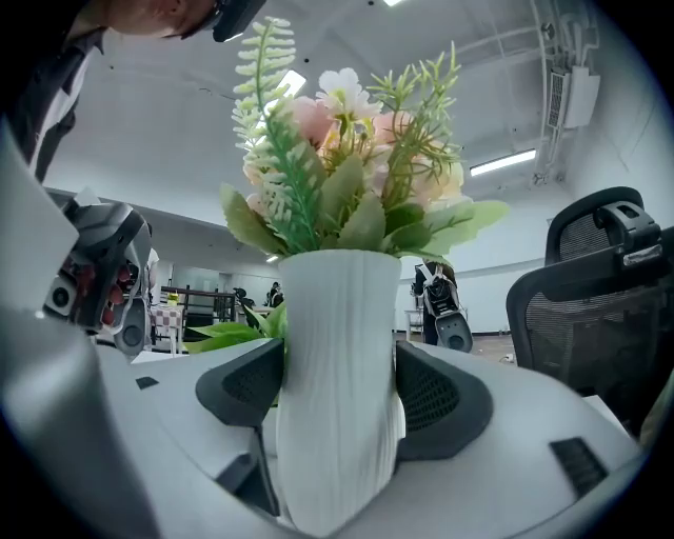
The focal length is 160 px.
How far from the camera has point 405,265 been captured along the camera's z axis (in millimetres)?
4496

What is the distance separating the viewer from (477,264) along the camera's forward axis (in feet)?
9.844

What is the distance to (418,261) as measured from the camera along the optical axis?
4179 mm

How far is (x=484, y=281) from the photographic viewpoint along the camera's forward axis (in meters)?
2.866

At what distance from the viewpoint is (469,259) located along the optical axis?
10.358 feet

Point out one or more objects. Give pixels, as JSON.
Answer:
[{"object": "white ribbed vase", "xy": [340, 346]}]

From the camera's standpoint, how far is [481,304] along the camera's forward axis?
2.870 meters

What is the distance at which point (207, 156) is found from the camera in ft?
7.251
